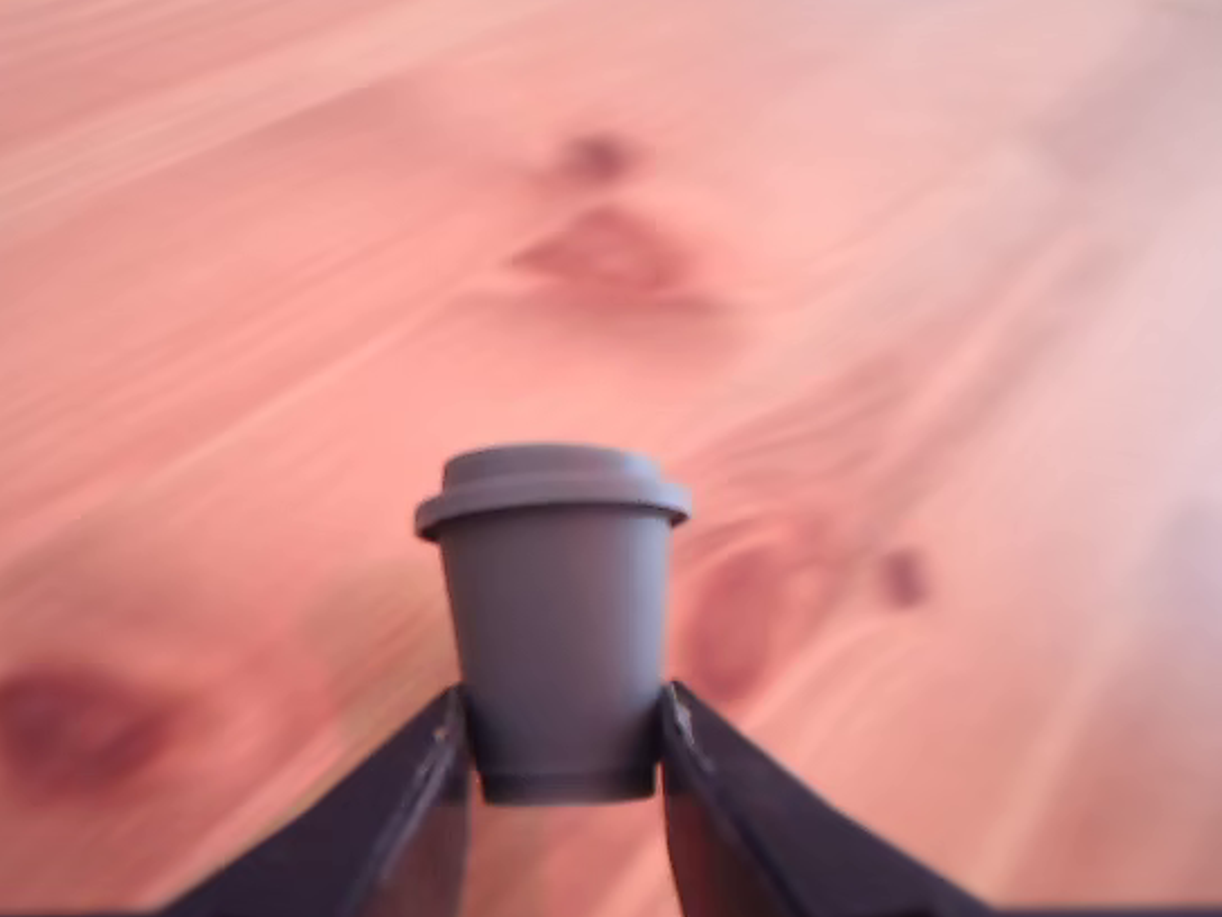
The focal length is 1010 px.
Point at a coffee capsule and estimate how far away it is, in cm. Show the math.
Pixel: (555, 621)
Opposite edges: (551, 443), (551, 803)
Size in the image = 803 - 443 = 360 px
True size ~ 4.1 cm
Distance = focal length * true size / size in the image = 1010 * 4.1 / 360 = 11.5 cm
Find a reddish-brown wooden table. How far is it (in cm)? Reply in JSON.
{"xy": [245, 214], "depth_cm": 17.6}
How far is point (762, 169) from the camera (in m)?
0.235
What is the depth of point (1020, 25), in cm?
31.2
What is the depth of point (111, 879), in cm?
12.7
